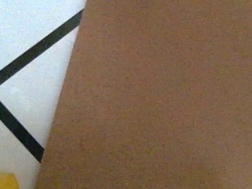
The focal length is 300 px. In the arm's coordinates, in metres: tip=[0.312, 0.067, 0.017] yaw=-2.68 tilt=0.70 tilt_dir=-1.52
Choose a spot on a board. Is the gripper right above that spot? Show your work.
Board: at (223, 63)
Going straight down, the gripper lands at: (142, 182)
Gap right in the image ~ 0.033 m
Gap up in the image ~ 0.044 m
Image right, in the arm's axes = (cos(yaw), sin(yaw)) = (cos(-2.68), sin(-2.68)) = (-0.895, -0.445)
Image up, in the arm's axes = (-sin(yaw), cos(yaw)) = (0.445, -0.895)
Move = gap right * image right + gap up * image up = 0.033 * (-0.895, -0.445) + 0.044 * (0.445, -0.895) = (-0.010, -0.054) m
New position = tip + move = (0.312, 0.067) + (-0.010, -0.054) = (0.302, 0.013) m
Distance to move = sqrt((-0.010)**2 + (-0.054)**2) = 0.055 m
Lined up (within 0.02 m)? 0.055 >= 0.02, so no
